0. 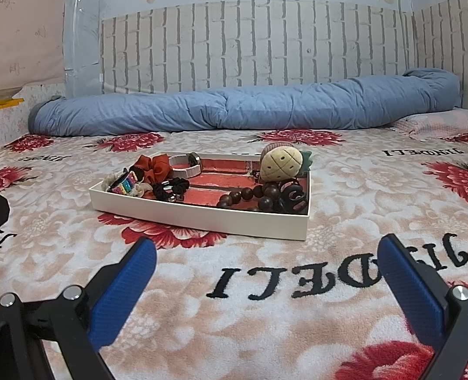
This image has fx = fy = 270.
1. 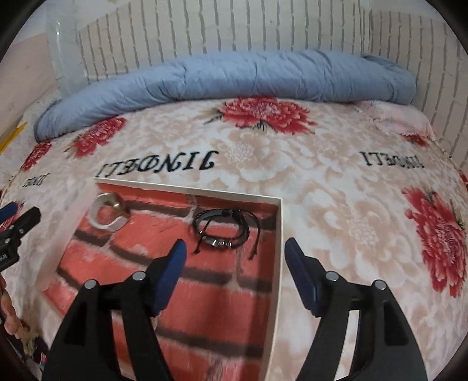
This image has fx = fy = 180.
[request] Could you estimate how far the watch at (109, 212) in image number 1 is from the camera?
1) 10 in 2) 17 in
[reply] 1
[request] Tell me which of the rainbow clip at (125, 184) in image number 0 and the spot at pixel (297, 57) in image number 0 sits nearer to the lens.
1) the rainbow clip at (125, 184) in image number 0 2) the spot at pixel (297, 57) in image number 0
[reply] 1
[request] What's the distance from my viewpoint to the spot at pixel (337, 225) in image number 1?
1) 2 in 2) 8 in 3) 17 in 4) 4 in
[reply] 2
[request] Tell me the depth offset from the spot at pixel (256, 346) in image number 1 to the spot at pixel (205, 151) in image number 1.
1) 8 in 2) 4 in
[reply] 1
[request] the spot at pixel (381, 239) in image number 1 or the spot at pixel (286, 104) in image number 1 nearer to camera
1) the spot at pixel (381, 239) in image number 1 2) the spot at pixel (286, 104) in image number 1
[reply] 1
